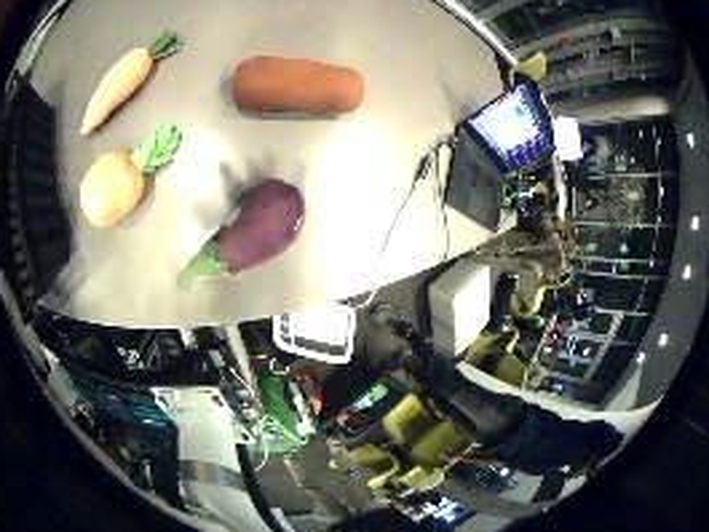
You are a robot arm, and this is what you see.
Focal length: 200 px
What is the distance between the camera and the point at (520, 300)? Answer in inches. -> 100
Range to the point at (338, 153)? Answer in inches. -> 13
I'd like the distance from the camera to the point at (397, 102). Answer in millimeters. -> 342
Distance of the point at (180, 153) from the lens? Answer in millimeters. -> 202
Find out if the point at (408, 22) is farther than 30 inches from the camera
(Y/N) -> N.
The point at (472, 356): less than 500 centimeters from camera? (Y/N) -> Y.
